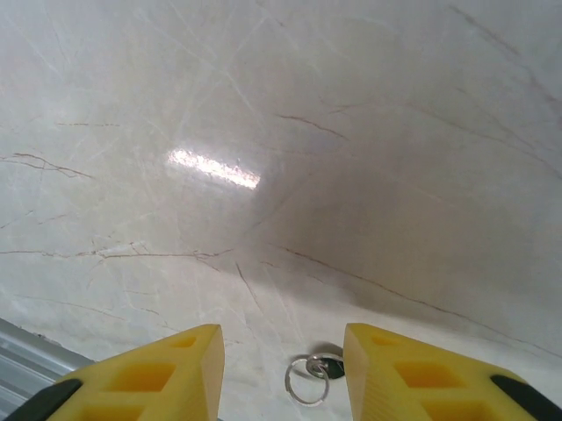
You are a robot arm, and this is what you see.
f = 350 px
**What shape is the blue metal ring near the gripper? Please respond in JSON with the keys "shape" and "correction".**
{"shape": "round", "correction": "The ring is silver, not blue."}

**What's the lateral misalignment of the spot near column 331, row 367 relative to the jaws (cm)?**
1.7 right

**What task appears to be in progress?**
Possibly picking up an item with a ring

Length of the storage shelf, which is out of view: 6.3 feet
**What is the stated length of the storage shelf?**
The stated length of the storage shelf is 6.3 feet.

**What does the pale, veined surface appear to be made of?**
Marble or marble-like stone

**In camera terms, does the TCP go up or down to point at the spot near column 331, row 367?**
down

